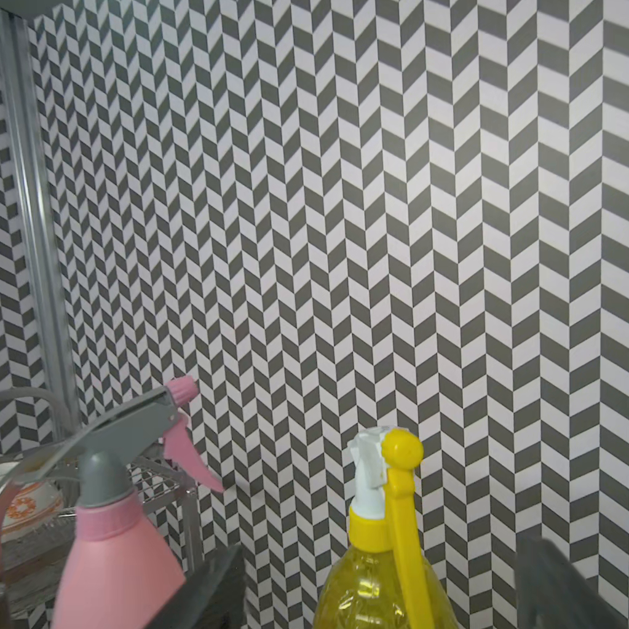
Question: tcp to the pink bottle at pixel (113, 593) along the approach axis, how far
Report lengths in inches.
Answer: About 2.7in.

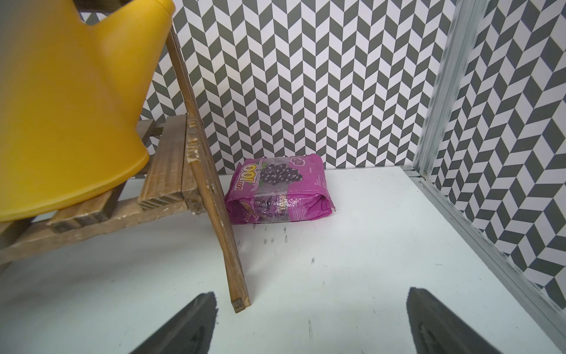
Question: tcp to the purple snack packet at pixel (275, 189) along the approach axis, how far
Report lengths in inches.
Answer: About 8.3in.

